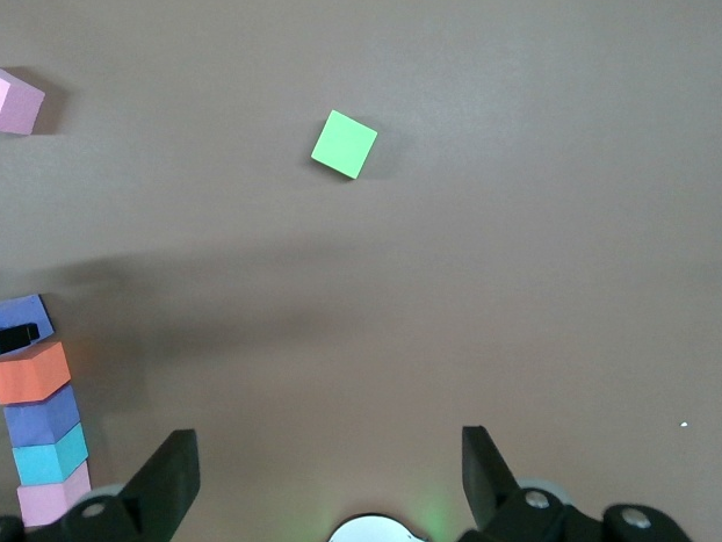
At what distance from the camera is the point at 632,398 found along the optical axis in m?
0.67

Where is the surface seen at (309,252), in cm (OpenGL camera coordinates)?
(-7.1, 2.6, -62.1)

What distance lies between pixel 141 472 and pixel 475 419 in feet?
2.05

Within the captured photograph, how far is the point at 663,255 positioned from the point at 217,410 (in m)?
0.68

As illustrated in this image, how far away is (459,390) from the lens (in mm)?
666

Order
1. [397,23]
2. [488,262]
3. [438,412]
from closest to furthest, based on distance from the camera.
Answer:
[397,23], [488,262], [438,412]

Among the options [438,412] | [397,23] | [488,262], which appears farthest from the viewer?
[438,412]

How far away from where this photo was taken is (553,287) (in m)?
0.63

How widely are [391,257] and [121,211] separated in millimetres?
374

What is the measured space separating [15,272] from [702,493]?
1.08 meters

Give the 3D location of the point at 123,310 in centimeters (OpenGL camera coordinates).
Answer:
(-33.8, -5.6, -63.7)

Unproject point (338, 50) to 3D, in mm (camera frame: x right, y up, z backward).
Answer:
(-29, 280, -566)

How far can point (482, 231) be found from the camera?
61.7 cm

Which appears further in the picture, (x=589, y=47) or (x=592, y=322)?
(x=592, y=322)

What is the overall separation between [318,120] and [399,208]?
15.7cm

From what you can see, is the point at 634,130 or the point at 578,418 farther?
the point at 578,418

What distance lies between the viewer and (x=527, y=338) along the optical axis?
650 mm

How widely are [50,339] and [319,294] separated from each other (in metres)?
0.39

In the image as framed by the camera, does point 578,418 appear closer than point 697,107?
No

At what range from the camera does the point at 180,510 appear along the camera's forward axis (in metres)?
0.13

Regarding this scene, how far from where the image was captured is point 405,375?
661 millimetres

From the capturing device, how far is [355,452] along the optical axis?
687 mm

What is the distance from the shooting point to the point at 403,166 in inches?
23.52
